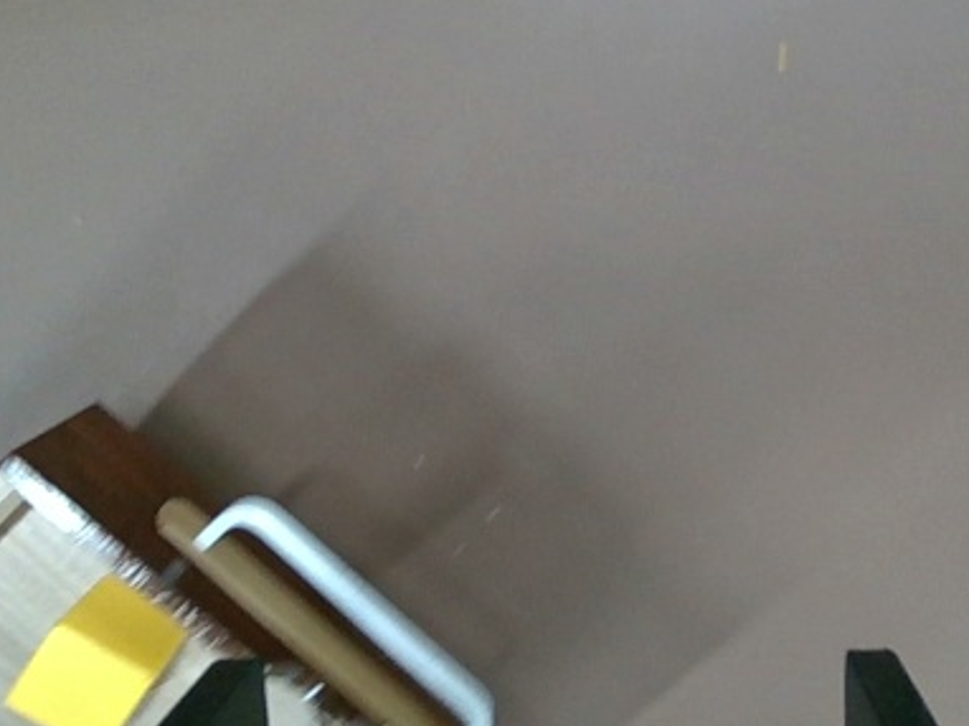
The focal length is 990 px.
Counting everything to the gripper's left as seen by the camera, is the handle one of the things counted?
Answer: yes
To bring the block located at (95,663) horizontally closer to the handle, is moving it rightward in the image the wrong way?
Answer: no
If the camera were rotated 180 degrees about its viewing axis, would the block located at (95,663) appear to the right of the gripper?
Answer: yes
